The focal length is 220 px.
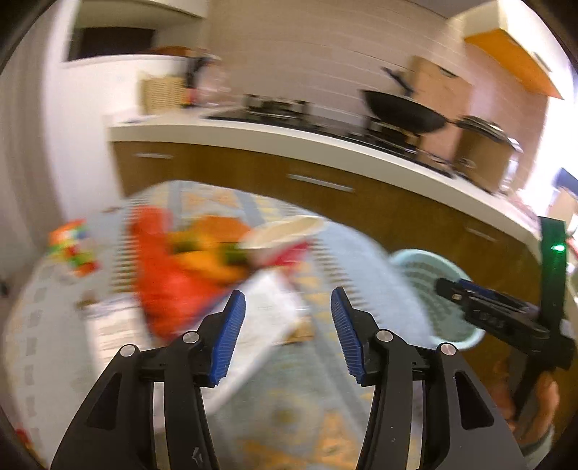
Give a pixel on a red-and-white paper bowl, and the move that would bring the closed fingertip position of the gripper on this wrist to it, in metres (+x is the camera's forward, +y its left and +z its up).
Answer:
(282,239), offset (0.098, 0.007, 0.035)

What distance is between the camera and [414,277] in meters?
0.511

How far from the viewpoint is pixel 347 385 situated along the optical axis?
0.184 m

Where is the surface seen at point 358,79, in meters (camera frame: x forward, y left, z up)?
(0.761, -0.308, 0.703)

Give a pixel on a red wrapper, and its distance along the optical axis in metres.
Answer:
[163, 275], 0.174 metres

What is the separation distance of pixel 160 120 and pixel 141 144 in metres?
0.090

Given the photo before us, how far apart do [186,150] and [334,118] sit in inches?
27.21

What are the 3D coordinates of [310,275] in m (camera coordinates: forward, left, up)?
(0.293, -0.029, -0.048)

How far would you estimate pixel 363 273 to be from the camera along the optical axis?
31.6 cm

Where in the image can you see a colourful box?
[72, 246]

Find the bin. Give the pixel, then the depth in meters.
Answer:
(430, 297), 0.505 meters

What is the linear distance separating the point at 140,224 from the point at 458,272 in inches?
24.62

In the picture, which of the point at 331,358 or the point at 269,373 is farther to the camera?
the point at 331,358

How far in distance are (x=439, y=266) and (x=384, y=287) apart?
0.294 meters

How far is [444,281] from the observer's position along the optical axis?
0.183 metres

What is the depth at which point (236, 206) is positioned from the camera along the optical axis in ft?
1.235

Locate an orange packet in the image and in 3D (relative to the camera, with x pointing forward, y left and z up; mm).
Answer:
[210,246], at (247, 91, -8)

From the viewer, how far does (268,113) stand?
62.5 centimetres

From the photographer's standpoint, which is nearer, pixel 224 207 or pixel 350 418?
pixel 350 418

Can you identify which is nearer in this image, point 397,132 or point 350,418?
point 350,418

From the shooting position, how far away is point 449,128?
0.723 meters

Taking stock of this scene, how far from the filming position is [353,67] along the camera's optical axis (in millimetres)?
730

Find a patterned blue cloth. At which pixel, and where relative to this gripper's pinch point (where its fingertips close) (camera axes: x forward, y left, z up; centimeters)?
[289, 398], offset (3.8, -0.1, -11.3)
